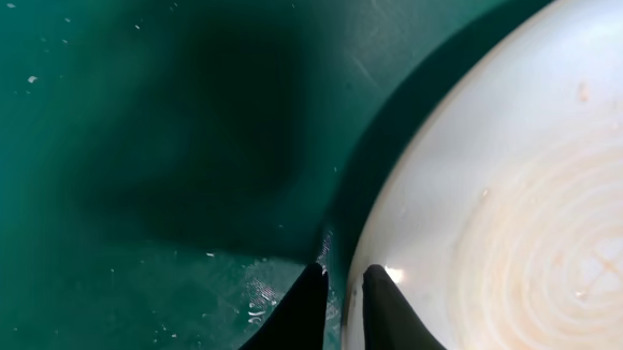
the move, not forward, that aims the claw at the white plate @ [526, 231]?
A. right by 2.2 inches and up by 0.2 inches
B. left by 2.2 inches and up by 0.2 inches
A

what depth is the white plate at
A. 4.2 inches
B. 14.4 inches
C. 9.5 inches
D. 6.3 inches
A

